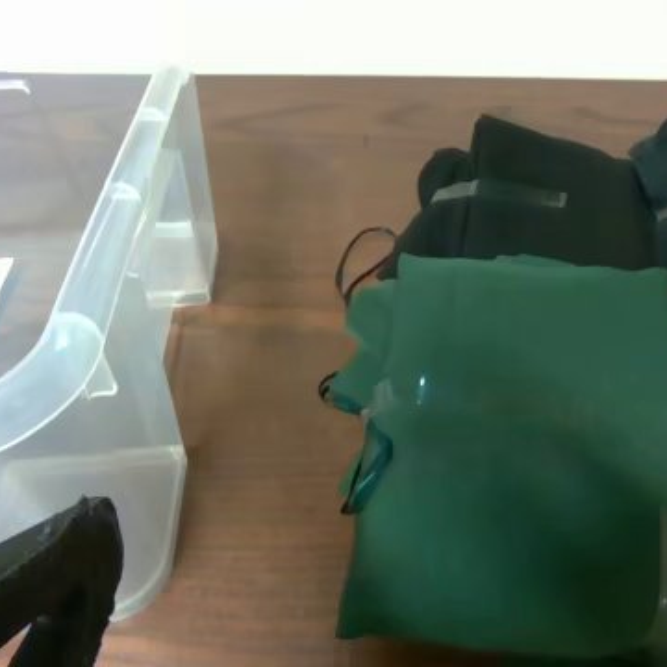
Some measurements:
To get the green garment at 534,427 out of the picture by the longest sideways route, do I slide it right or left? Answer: Left
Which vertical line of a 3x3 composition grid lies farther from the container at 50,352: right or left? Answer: Right
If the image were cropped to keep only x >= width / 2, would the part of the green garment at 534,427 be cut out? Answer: No
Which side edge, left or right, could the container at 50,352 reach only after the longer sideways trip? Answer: Right
